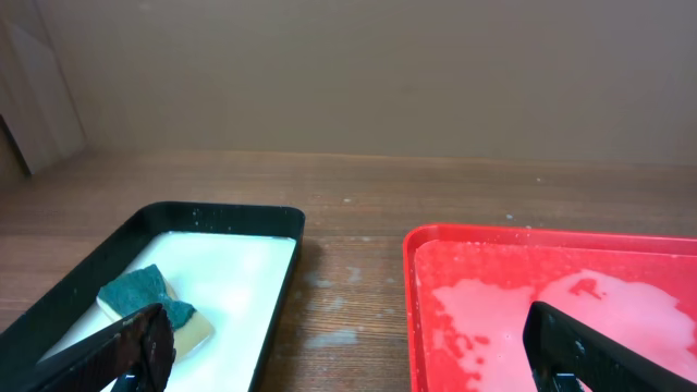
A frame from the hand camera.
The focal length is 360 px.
If we only count the gripper's forward direction, how far is the pan at <251, 294> from the fingertips? 7.2 inches
What's the lateral misalignment of the pan at <251, 294> relative to the jaws? left 3.6 inches
